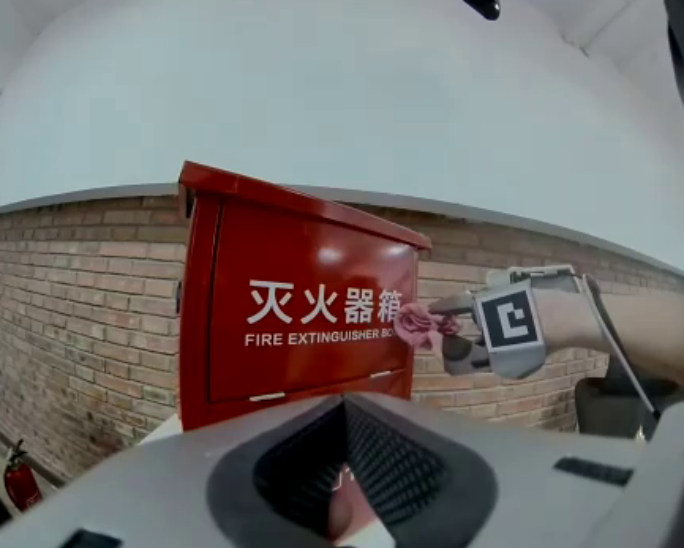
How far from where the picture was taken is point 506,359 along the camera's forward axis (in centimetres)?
17.8

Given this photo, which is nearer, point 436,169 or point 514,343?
point 514,343

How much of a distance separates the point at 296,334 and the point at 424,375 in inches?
23.21

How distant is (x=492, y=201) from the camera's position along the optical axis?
59.9 cm

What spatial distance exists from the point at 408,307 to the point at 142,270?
2.648 feet

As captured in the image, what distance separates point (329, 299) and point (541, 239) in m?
0.94

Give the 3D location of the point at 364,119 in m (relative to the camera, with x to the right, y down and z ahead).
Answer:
(0.061, -0.426, 0.588)

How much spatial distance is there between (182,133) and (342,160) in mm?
467

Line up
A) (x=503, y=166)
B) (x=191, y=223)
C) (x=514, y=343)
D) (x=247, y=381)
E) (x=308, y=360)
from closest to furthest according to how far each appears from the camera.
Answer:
(x=514, y=343) < (x=191, y=223) < (x=247, y=381) < (x=308, y=360) < (x=503, y=166)

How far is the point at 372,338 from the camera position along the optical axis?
0.31 metres

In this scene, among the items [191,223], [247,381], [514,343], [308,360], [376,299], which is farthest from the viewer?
[376,299]

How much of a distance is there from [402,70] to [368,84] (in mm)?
140

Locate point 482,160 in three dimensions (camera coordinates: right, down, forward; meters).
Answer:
(0.414, -0.336, 0.606)

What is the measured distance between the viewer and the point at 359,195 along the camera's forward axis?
0.60 metres

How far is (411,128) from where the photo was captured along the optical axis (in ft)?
1.96

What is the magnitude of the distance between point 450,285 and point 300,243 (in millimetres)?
609

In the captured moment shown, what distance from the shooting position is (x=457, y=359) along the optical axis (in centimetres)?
22.7

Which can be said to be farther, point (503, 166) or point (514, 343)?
point (503, 166)

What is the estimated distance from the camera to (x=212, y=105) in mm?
559

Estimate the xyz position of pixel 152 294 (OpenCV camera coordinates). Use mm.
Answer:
(-604, 65, 641)

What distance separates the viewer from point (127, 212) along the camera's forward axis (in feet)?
2.13

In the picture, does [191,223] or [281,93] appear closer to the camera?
[191,223]

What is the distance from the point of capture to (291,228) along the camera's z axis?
24.8cm
